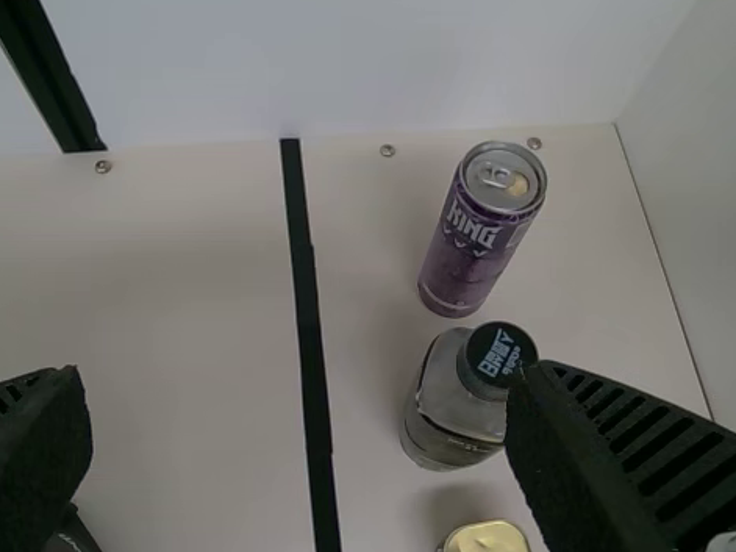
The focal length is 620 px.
Question: How wide does the purple can measure? Measure in mm. Answer in JSON.
Answer: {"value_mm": 52}

